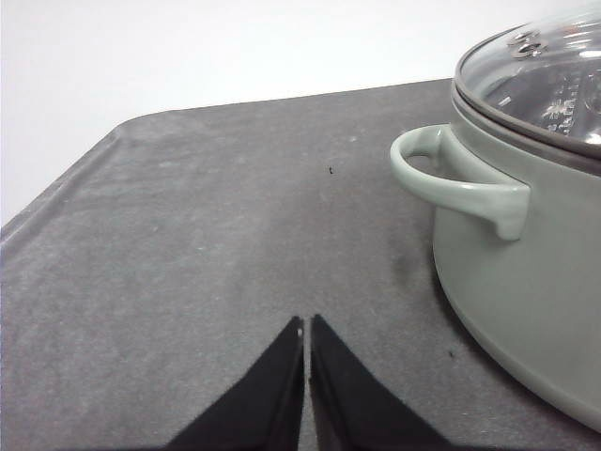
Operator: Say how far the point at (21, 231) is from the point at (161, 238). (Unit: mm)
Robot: approximately 160 millimeters
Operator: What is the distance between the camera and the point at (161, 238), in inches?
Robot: approximately 15.8 inches
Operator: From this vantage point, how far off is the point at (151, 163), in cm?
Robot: approximately 55.6 centimeters
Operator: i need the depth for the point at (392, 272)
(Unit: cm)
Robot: approximately 32.1 centimeters
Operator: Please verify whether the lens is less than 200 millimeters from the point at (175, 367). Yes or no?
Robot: no
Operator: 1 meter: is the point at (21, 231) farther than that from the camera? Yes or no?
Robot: no
